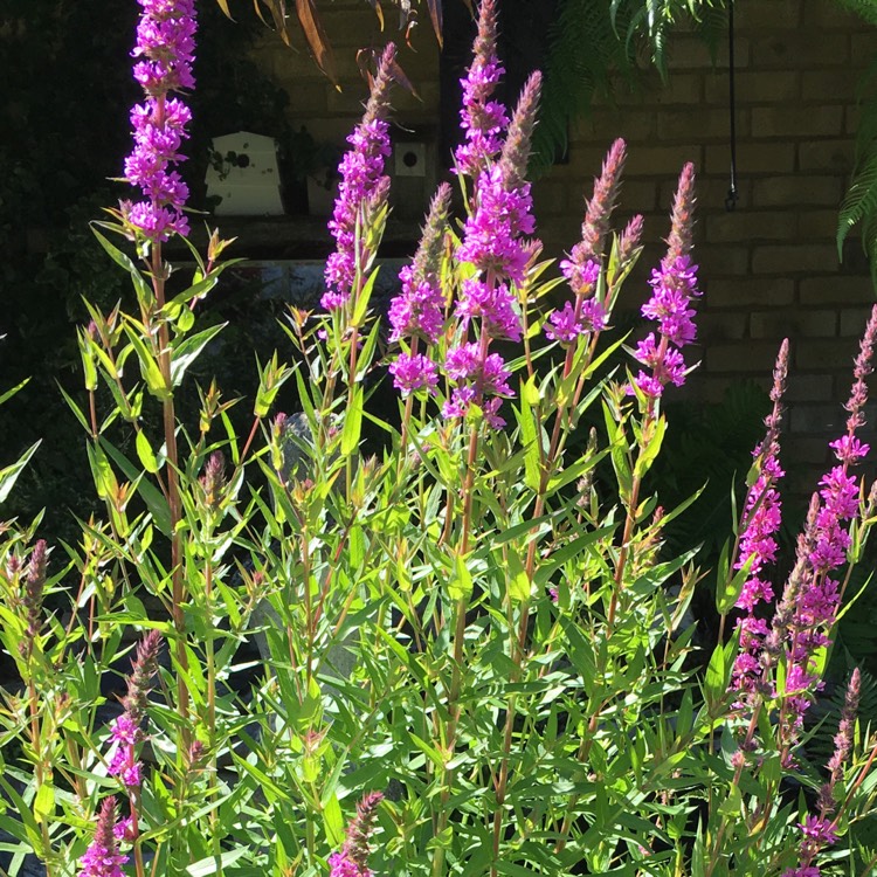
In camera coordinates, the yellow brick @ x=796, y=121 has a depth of 4.729 metres.
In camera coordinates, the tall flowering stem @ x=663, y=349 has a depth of 1.814 metres.
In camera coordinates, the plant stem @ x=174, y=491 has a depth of 1.806 metres.
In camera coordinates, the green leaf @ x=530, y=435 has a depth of 1.732 metres.
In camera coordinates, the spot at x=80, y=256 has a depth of 4.422 metres.
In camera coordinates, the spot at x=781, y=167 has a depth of 4.763 metres.
